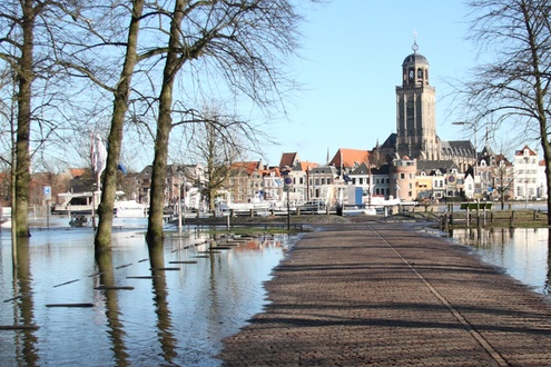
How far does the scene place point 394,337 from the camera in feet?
33.4

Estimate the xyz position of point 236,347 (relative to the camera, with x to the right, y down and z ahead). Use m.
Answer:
(-0.44, 1.90, 9.89)

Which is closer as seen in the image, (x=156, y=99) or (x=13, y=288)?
(x=13, y=288)

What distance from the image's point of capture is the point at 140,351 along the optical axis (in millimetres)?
9670

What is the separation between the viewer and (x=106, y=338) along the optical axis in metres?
10.6

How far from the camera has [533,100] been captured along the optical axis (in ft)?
111

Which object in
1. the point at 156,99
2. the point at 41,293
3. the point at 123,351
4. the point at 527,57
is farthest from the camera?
the point at 527,57

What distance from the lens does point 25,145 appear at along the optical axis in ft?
86.5

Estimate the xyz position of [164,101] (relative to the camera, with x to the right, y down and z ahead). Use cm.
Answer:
(-326, -243, 2606)

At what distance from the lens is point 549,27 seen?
25.5 meters

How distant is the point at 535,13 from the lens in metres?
23.6

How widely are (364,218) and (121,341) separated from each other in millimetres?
52447

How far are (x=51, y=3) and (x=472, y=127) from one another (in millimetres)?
21335

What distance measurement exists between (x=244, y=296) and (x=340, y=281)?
8.35ft

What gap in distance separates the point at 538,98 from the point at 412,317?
2451 centimetres

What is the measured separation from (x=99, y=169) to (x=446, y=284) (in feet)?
49.9

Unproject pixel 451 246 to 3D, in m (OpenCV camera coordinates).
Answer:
(5.98, 2.14, 28.34)

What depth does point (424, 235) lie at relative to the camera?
36.2 meters

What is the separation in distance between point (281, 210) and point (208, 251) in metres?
46.2

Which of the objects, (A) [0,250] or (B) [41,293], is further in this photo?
(A) [0,250]

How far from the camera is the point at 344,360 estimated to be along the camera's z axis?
8.84 m

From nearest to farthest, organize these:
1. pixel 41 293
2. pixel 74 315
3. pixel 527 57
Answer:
pixel 74 315 < pixel 41 293 < pixel 527 57
